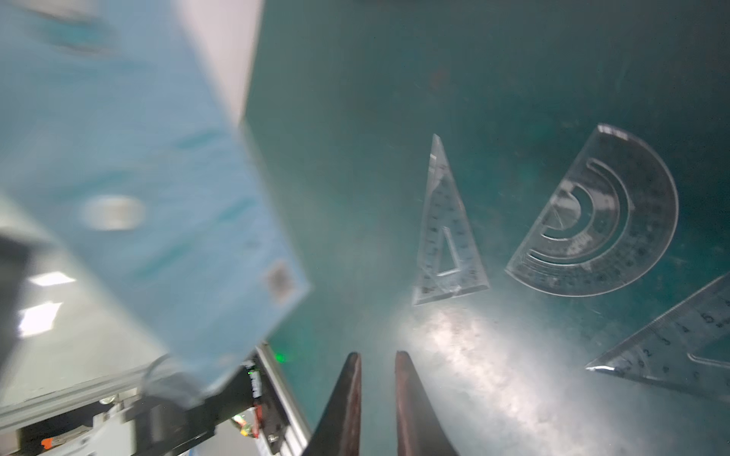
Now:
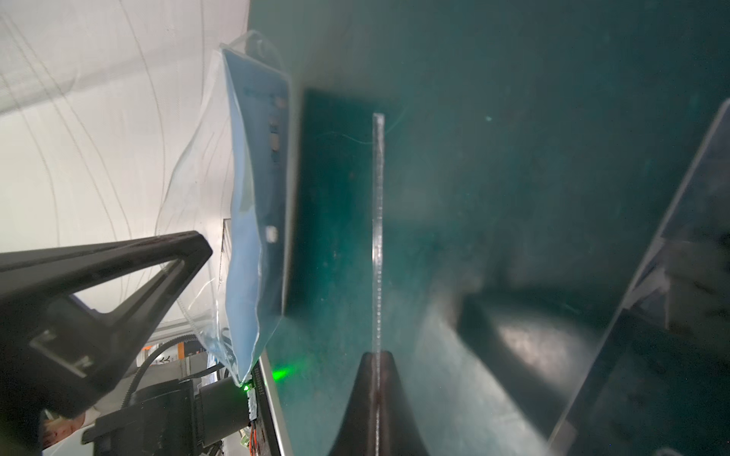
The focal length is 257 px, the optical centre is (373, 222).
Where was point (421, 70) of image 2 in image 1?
[364, 131]
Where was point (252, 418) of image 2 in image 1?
[257, 396]
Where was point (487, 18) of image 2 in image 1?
[385, 114]
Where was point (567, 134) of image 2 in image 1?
[411, 149]
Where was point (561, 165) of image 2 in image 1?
[411, 158]
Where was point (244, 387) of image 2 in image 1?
[248, 371]
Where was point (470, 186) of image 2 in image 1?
[387, 172]
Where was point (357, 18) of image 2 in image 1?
[331, 108]
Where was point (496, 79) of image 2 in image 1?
[390, 133]
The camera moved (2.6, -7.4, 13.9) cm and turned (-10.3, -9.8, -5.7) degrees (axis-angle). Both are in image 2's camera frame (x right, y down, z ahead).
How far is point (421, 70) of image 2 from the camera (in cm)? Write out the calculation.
Same point in image 1: (364, 131)
Lens distortion: small, but non-square pixels can throw off triangulation
Depth by eye ≈ 11.5 cm
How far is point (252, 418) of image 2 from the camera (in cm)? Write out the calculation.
Same point in image 1: (257, 396)
Lens distortion: small, but non-square pixels can throw off triangulation
Depth by eye ≈ 32.5 cm
